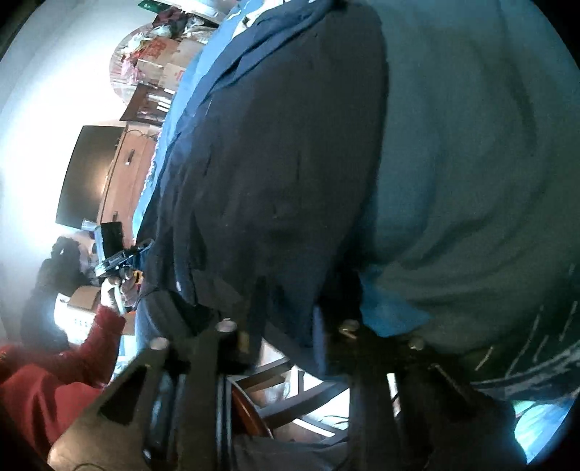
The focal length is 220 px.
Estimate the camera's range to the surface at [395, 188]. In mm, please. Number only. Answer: 93
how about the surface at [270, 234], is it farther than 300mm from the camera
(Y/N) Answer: N
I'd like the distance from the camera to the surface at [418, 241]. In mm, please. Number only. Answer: 88
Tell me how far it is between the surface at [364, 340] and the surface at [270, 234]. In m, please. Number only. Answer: 0.080
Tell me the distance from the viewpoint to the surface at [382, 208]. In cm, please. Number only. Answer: 9.8
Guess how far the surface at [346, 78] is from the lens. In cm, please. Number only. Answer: 11.0
